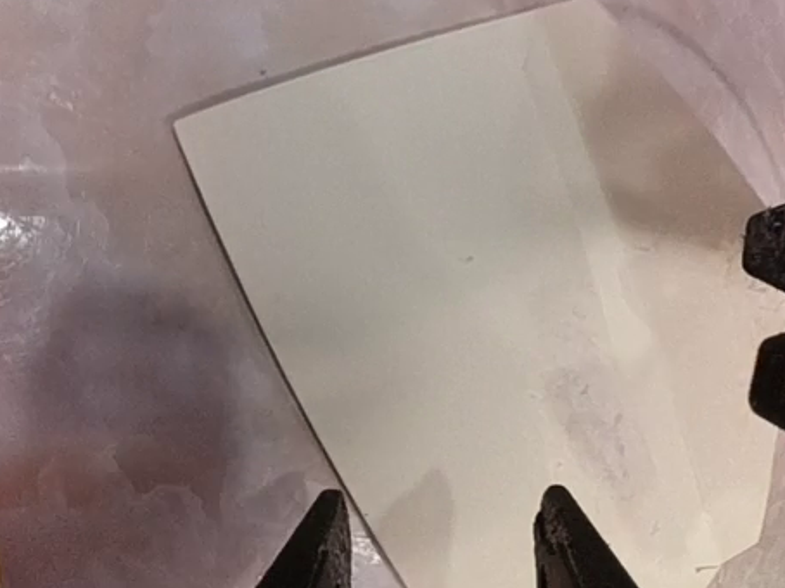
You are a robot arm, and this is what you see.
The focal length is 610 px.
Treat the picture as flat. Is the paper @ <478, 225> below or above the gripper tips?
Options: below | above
above
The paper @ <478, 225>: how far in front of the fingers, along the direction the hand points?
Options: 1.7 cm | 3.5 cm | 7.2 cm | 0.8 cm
7.2 cm
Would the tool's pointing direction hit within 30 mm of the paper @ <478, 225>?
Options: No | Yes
Yes
